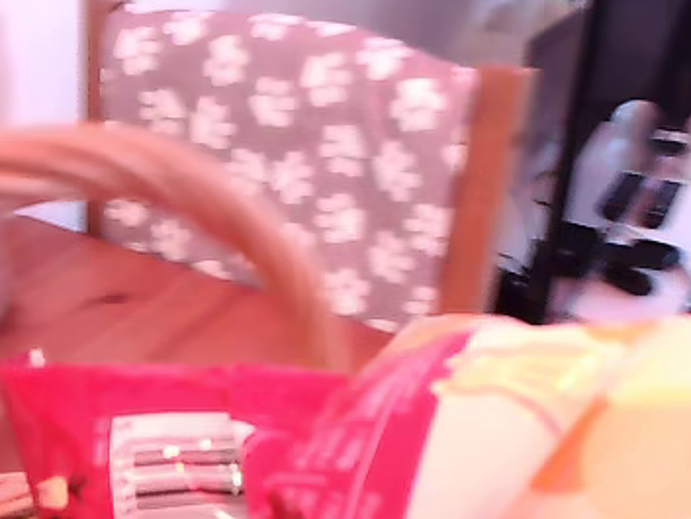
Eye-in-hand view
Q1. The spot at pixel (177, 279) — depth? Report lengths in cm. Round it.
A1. 63 centimeters

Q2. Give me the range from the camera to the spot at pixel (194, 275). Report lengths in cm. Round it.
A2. 64 centimeters

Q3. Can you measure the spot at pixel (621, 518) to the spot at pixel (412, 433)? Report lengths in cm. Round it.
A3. 2 centimeters

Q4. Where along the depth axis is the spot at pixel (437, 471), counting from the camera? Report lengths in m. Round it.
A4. 0.09 meters

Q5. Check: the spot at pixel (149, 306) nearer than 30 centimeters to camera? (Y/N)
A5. N

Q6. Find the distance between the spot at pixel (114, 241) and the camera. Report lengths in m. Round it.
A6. 0.68 meters

